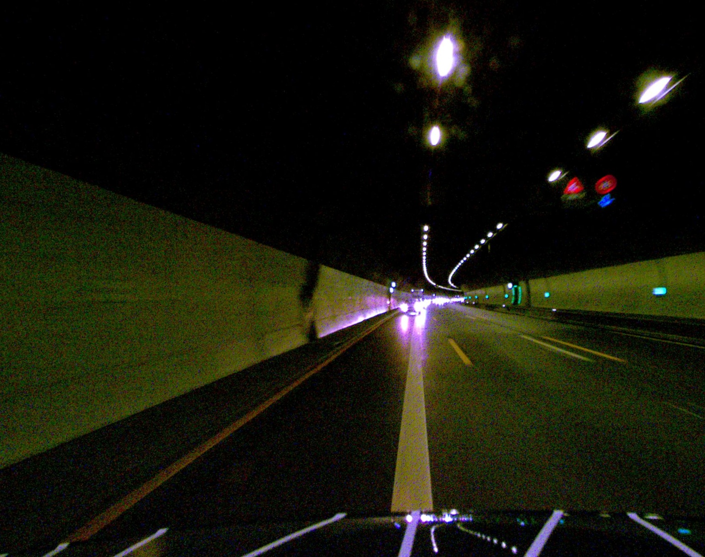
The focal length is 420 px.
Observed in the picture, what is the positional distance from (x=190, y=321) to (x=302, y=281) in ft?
24.1

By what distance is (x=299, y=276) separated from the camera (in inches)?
588

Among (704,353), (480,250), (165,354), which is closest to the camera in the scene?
(165,354)

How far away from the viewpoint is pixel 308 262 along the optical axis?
610 inches

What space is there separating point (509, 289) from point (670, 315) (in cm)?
3963

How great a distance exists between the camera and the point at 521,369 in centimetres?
849

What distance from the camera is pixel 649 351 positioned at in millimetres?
9790

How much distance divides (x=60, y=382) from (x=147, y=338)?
1.69 m

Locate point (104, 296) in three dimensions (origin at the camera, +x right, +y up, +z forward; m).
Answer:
(-3.20, -0.27, 6.17)

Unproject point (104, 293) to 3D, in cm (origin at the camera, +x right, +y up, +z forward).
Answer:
(-322, -22, 620)

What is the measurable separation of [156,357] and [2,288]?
2.57 metres

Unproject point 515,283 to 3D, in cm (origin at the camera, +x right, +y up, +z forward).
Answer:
(2215, -67, 5416)

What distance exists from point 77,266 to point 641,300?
25.4 meters

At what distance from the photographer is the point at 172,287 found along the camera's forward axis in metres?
7.72

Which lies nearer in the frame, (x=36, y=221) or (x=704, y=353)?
(x=36, y=221)

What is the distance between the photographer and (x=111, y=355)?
20.4 ft

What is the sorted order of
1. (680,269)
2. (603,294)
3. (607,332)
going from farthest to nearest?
1. (603,294)
2. (680,269)
3. (607,332)

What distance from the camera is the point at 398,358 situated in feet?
36.8

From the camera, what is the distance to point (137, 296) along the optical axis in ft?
22.5

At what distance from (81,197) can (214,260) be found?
345 cm

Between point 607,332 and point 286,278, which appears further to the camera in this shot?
point 607,332

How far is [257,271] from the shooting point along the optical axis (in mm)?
11325

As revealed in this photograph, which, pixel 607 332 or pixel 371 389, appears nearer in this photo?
pixel 371 389
